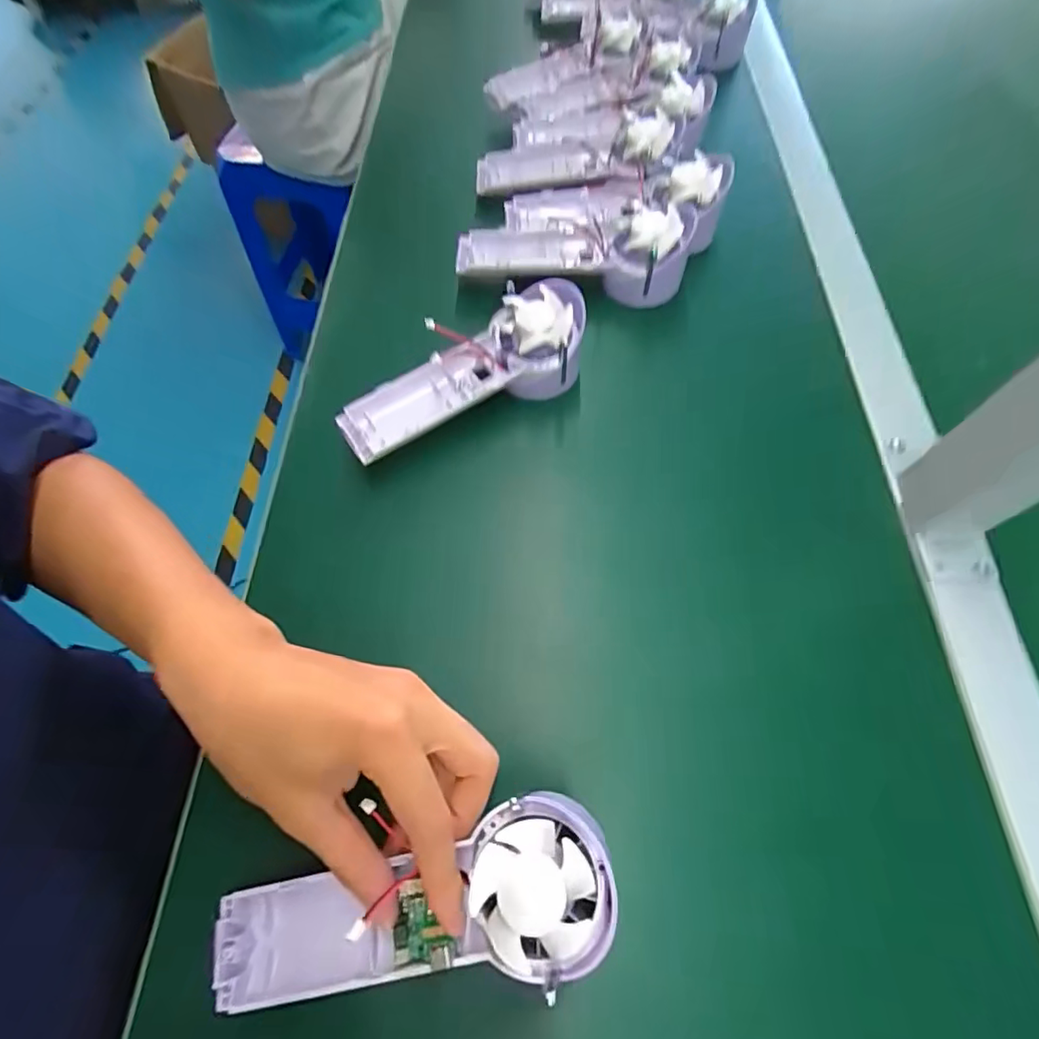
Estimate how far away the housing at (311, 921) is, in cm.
22.4
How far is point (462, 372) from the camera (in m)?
0.319
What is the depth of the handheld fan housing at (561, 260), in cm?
40.0
